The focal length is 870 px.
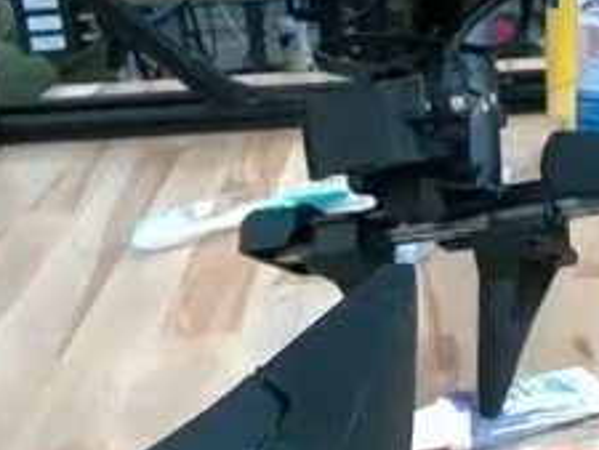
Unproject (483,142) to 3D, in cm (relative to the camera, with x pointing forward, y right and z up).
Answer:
(35.6, 7.7, 3.5)

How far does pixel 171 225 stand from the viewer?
1.978 ft

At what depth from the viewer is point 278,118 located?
77.8 cm

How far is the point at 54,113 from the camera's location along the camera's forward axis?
81.6 cm

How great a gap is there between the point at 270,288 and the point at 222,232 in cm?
9.0

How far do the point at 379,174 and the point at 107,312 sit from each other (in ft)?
0.68

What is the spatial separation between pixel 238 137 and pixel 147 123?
8.3 centimetres

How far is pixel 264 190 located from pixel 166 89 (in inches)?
9.09

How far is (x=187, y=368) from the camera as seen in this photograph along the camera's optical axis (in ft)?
1.45

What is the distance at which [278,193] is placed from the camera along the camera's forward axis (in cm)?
63.5

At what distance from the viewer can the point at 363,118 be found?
0.32 metres

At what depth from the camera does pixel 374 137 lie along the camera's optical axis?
1.049ft

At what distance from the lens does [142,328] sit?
0.48 m

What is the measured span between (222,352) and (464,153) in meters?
0.17

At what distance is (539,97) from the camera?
0.73 m

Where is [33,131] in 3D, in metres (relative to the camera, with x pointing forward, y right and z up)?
(0.801, -0.226, 0.083)

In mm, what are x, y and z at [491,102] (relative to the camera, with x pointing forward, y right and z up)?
(364, 82, 53)
